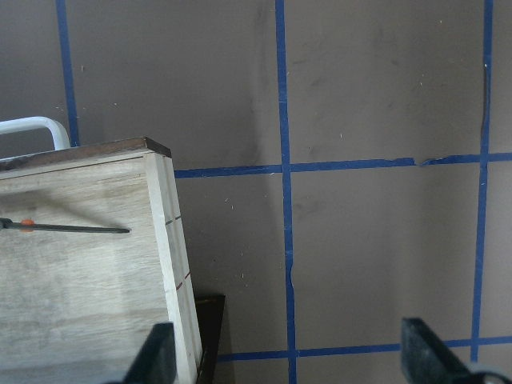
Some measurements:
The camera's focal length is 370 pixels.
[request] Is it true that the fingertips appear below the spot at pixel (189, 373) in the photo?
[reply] No
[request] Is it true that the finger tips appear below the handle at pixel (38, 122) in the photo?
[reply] Yes
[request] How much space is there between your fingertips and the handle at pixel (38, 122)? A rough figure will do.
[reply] About 26 cm
